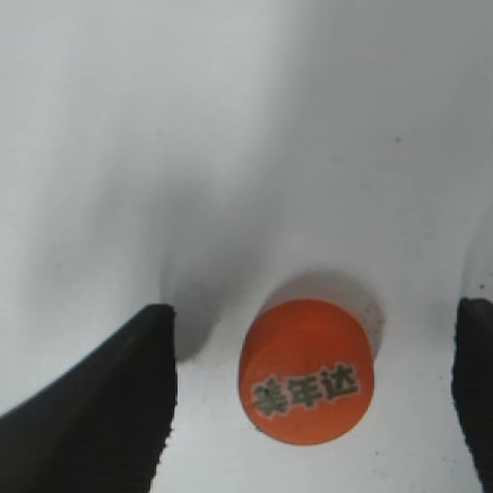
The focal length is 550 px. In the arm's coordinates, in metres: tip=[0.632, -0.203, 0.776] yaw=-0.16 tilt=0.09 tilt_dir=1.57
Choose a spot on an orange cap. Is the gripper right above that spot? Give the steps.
Orange cap: at (305, 365)
Where the gripper would land: (319, 345)
Gap right in the image ≈ -0.003 m
Gap up in the image ≈ 0.005 m (as if seen from straight overhead; perspective puts the point's pixel below the landing spot)
Image right, in the arm's axes = (cos(yaw), sin(yaw)) = (cos(-0.16), sin(-0.16)) = (0.987, -0.159)
Image up, in the arm's axes = (-sin(yaw), cos(yaw)) = (0.159, 0.987)
Move = gap right · image right + gap up · image up = -0.003 · (0.987, -0.159) + 0.005 · (0.159, 0.987) = (-0.002, 0.005) m
Target = tip + move = (0.632, -0.203) + (-0.002, 0.005) = (0.630, -0.198) m
Distance to move = √((-0.002)² + 0.005²) = 0.005 m
Lined up (within 0.02 m)? 0.005 < 0.02, so yes
